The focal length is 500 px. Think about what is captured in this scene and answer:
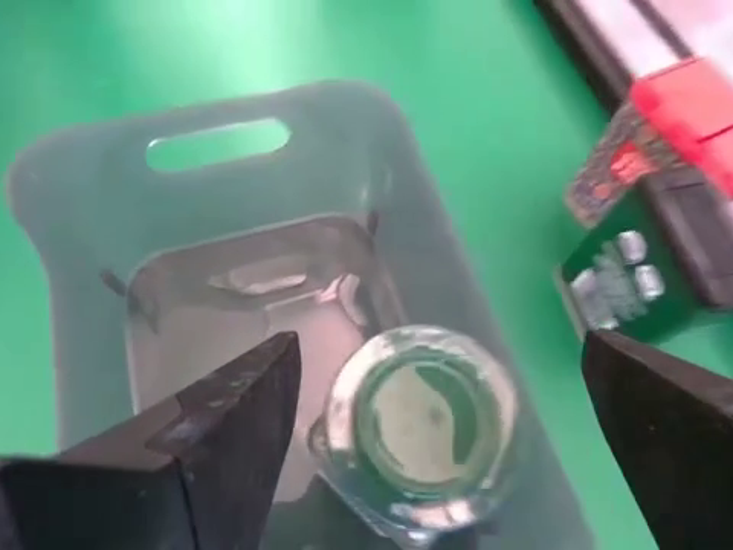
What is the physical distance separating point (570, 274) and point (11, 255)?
10.76 inches

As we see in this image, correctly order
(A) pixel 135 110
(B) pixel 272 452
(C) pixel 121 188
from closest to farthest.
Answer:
1. (B) pixel 272 452
2. (C) pixel 121 188
3. (A) pixel 135 110

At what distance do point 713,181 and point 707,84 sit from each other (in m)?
0.055

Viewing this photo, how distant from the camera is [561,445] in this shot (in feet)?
0.714

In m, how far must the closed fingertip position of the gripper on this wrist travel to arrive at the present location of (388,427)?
0.018

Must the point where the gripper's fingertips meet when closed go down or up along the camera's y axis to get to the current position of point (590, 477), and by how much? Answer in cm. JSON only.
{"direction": "down", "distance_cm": 7.0}

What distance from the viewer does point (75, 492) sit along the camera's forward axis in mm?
41

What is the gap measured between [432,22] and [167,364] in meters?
0.278

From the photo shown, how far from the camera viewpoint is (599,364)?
0.094 metres

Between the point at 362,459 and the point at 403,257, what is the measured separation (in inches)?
4.88

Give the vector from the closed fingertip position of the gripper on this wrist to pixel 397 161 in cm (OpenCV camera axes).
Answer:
(-0.3, -6.3, 8.4)

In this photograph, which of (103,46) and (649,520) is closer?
(649,520)

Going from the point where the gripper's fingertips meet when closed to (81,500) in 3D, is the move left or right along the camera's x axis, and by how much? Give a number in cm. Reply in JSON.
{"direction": "left", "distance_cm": 3.9}

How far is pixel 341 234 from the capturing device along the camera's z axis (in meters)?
0.257

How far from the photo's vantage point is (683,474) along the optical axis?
0.069m

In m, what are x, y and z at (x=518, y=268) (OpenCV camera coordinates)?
(0.080, -0.004, 0.257)

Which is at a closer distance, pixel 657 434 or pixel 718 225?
pixel 657 434

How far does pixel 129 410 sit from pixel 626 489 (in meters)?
0.191

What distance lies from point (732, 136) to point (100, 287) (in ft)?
0.879

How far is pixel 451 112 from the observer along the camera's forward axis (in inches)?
11.94

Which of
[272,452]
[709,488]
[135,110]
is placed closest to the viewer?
[709,488]

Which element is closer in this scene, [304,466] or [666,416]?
[666,416]

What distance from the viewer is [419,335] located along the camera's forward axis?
0.389 feet

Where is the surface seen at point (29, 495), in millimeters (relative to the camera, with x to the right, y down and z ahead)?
(-24, 16, 36)

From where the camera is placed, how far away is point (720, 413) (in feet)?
0.218

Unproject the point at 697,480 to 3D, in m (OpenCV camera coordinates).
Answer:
(0.046, 0.029, 0.066)

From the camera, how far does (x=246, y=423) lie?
7.6 centimetres
